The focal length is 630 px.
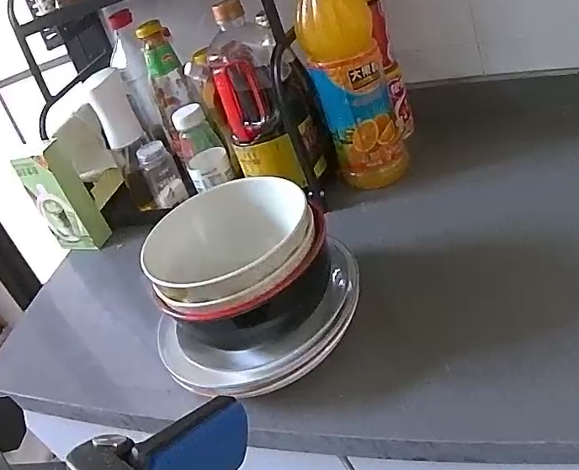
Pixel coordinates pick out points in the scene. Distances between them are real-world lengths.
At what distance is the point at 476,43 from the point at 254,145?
0.314m

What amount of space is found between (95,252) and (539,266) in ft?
1.976

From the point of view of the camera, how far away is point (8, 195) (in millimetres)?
1337

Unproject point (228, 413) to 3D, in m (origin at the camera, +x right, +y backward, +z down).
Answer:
(-0.014, -0.125, 0.036)

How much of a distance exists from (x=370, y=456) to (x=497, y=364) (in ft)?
0.417

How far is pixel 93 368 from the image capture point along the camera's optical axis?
65.8 cm

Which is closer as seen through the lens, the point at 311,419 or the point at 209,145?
the point at 311,419

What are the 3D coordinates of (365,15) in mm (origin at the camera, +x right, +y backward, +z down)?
(73, -631, -234)

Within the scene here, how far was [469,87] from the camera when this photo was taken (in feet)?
2.545

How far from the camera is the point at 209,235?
1.884 ft

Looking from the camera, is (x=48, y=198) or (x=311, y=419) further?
(x=48, y=198)

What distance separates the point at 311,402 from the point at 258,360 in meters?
0.061

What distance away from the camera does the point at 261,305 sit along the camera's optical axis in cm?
47.5

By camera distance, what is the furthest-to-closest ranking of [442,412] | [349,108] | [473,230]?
[349,108]
[473,230]
[442,412]

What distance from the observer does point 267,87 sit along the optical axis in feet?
2.241

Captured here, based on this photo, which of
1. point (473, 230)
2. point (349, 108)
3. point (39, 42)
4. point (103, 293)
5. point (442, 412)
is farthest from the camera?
point (39, 42)

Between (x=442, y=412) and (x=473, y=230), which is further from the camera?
(x=473, y=230)

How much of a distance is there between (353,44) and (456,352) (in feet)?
1.107

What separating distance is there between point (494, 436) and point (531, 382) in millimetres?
56

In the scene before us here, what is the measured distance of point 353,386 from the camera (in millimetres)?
509

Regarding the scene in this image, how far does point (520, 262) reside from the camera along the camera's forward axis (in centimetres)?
54.9

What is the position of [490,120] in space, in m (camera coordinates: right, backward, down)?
(0.255, -0.766, -0.150)

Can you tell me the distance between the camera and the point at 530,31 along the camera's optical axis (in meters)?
0.709
